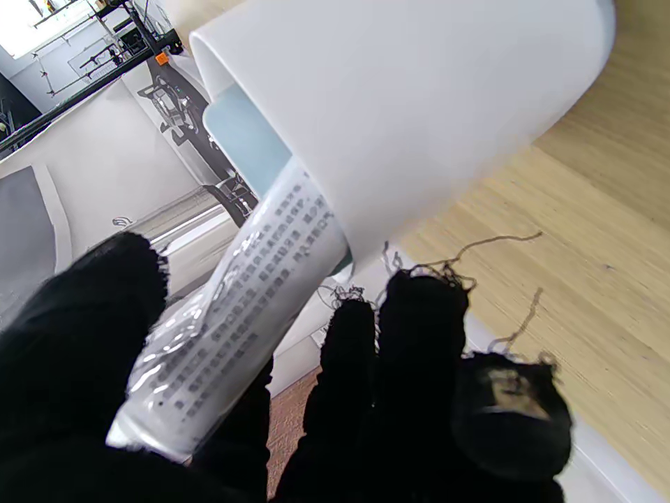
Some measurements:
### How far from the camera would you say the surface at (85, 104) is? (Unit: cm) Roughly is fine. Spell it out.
Eighty-three centimetres

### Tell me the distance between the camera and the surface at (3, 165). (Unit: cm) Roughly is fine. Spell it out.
Eighty centimetres

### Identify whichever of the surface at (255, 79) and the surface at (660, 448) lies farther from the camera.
The surface at (660, 448)

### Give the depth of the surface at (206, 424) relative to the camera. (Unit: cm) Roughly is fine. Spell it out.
Ten centimetres

